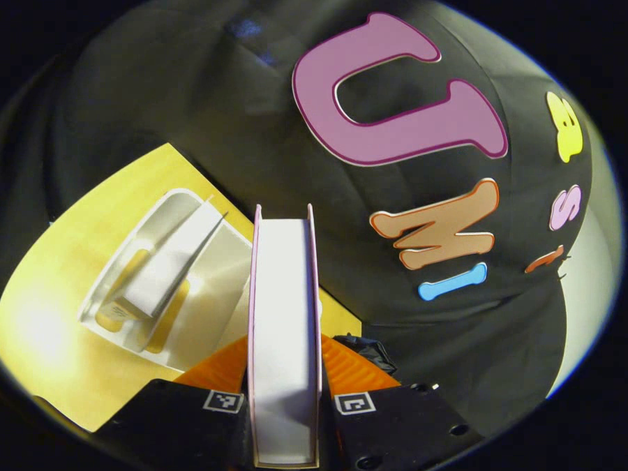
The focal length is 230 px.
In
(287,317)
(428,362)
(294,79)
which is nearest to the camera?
(287,317)

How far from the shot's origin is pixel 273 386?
8.2 centimetres

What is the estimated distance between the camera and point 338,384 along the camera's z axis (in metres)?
0.078

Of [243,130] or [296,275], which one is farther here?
[243,130]

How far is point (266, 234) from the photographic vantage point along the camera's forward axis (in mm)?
131

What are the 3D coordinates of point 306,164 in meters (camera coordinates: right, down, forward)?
(-0.011, -0.148, 0.390)

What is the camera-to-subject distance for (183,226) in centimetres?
20.6

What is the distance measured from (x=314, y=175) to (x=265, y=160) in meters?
0.097

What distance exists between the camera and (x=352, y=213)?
47.8 centimetres

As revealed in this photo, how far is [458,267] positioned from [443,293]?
0.576 ft

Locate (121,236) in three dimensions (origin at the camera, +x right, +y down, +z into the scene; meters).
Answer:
(-0.327, 0.000, 0.277)

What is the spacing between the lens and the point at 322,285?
70.7 centimetres

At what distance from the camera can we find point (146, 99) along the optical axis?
0.242m

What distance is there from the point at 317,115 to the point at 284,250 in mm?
286

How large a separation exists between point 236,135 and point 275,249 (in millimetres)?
324

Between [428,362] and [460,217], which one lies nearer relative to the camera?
[460,217]

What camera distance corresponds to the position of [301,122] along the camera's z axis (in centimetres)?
32.5

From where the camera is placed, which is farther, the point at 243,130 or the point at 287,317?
the point at 243,130

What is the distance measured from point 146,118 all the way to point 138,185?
0.510ft

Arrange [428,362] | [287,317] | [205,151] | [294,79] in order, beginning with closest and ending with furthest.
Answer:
[287,317]
[294,79]
[205,151]
[428,362]

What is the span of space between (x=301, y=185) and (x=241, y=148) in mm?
143

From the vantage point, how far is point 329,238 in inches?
21.60

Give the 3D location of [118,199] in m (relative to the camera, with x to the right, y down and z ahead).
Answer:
(-0.349, -0.080, 0.284)
